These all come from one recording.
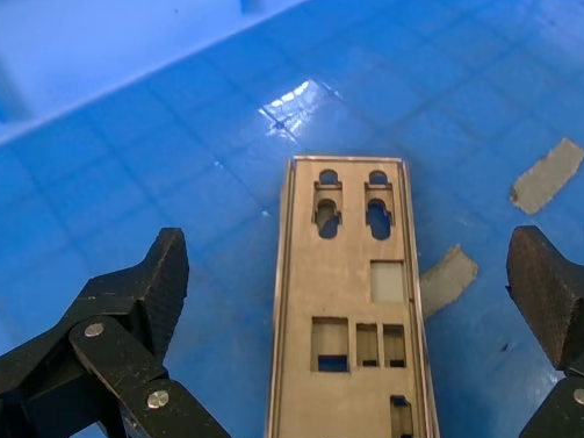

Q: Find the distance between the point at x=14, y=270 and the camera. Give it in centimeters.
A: Roughly 17.5 cm
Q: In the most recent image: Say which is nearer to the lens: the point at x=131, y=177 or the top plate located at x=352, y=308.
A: The top plate located at x=352, y=308
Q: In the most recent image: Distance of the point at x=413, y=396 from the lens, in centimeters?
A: Roughly 14.1 cm
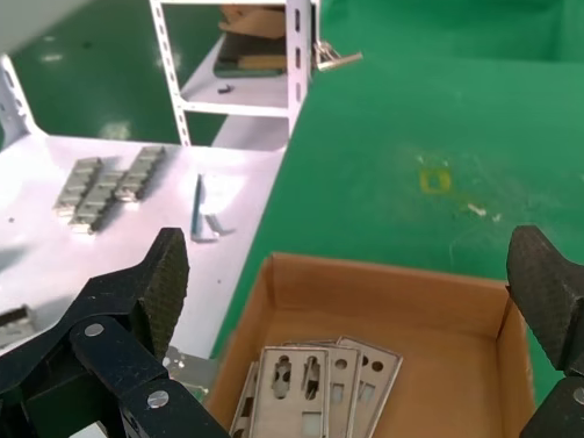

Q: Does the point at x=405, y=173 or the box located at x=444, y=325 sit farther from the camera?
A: The point at x=405, y=173
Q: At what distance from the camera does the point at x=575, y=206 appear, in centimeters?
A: Roughly 47.0 cm
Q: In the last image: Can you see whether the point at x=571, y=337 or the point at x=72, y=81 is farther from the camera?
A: The point at x=72, y=81
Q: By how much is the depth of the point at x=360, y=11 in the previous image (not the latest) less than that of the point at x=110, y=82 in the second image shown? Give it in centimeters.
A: 201.8 cm
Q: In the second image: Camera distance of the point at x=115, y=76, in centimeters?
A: Roughly 232.5 cm
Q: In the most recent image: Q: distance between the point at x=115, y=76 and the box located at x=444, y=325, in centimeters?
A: Roughly 228.0 cm
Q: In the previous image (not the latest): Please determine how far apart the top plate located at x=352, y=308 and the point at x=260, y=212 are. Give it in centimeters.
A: Roughly 5.4 cm
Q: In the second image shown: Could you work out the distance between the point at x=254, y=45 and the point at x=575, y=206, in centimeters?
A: Roughly 153.6 cm
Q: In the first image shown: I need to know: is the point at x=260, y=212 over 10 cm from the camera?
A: Yes
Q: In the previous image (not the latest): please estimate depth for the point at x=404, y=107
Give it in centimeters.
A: Roughly 22.0 cm
